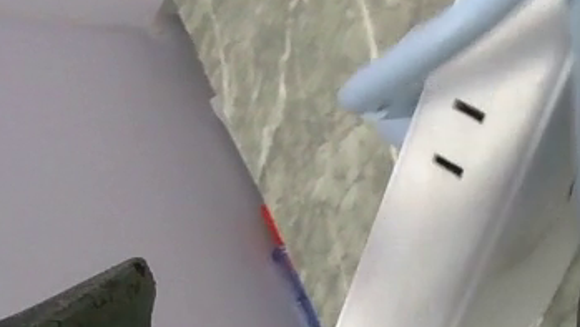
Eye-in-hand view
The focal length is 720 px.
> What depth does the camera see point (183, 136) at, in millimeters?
399 mm
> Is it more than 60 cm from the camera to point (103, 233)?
no
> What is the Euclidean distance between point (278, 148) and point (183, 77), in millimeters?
120 mm
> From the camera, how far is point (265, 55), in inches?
13.2 in
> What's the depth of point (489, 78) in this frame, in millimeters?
140 mm
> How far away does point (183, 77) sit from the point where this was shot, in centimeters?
42.9 cm
